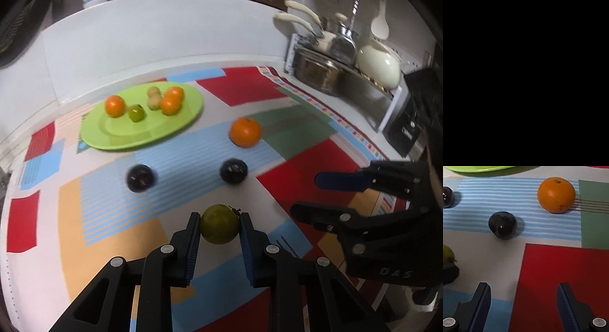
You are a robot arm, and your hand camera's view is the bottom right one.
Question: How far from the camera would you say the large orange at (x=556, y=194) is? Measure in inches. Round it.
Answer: Around 7 inches.

